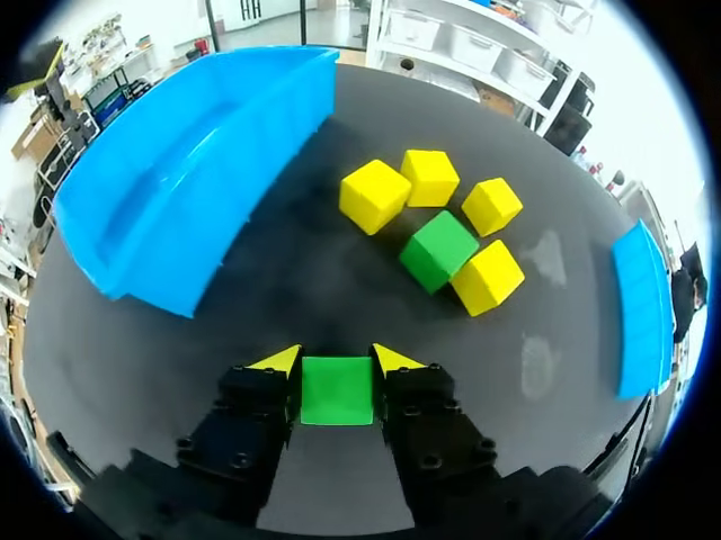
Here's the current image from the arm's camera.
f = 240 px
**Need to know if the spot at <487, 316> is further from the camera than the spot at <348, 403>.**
Yes

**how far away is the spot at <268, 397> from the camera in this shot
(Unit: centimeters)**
Depth: 6.5 cm.

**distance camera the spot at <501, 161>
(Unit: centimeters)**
It's 19.5 cm away.

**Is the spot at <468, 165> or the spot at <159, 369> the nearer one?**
It looks like the spot at <159, 369> is nearer.

